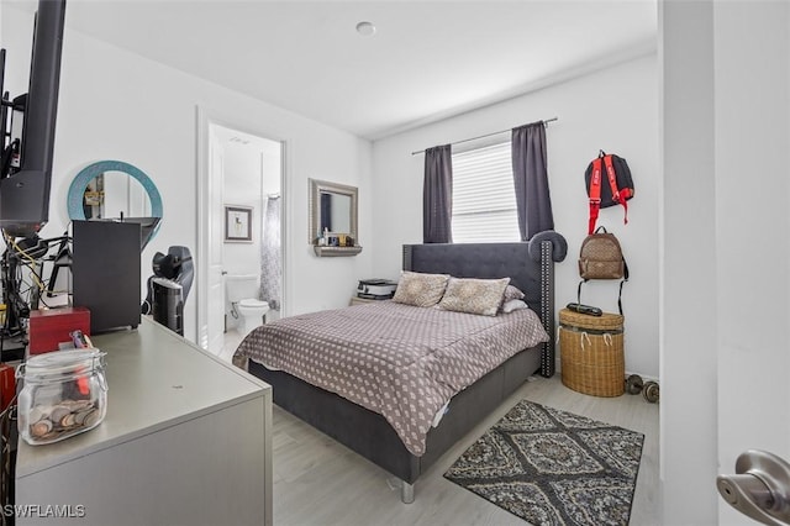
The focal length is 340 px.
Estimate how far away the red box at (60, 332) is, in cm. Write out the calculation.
Edge pixels: (27, 332), (90, 331)
True size ≈ 19.5 cm
Size in pixels = √((90 - 27)² + (332 - 331)²) = 63 px
Depth = focal length × true size / size in pixels = 340 × 19.5 / 63 = 105.2 cm
